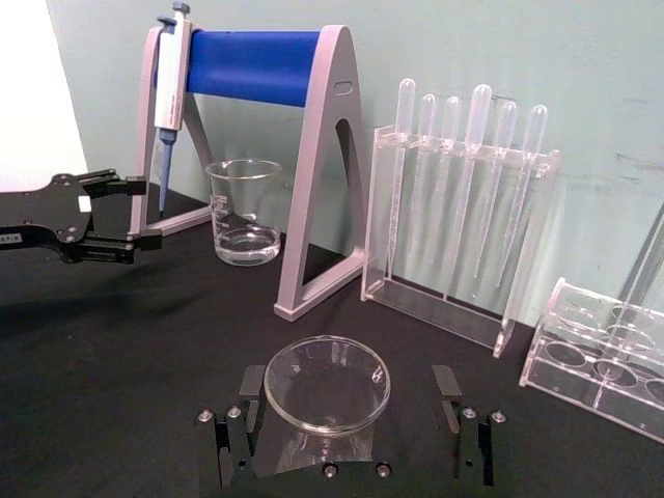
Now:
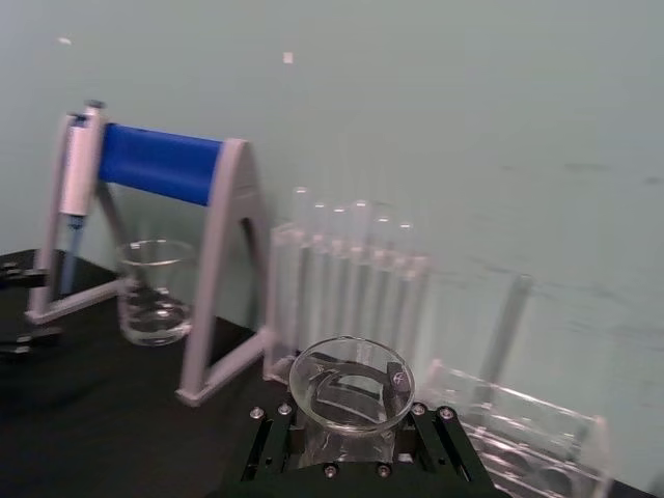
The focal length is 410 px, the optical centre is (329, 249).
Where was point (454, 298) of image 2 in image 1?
[590, 205]
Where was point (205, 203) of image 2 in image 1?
[302, 103]
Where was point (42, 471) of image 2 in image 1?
[154, 368]
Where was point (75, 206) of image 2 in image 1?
[166, 120]
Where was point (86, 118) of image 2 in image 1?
[174, 24]
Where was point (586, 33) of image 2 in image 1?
out of view
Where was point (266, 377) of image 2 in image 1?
[363, 297]
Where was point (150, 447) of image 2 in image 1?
[252, 355]
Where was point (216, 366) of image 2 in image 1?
[311, 284]
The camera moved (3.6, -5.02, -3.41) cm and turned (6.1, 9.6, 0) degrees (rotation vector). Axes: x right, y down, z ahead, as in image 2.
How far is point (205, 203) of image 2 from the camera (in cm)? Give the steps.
In image 1: (302, 103)
Lens distortion: small
With the camera's turn undone = (302, 103) rotated by (-6.1, -9.6, 0) degrees = (234, 148)
Parallax in y = 148 - 203 = -55 px
Pixels from centre = 148 - 249 = -101 px
Depth = (focal length × move down - pixels from centre × move ahead) / parallax = (410 × (-5.02) - (-101) × (-3.41)) / (-55) = (-2058.2 - 344.41) / (-55) = -2402.61 / (-55) = 43.7 cm
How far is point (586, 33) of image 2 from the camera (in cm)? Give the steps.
In image 1: out of view, so can't triangulate
Depth ≈ 31.7 cm
